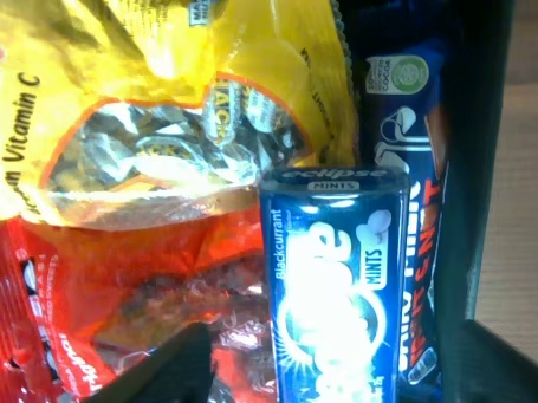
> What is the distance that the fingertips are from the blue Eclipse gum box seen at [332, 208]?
roughly 3.6 cm
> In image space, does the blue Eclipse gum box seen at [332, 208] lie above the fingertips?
yes
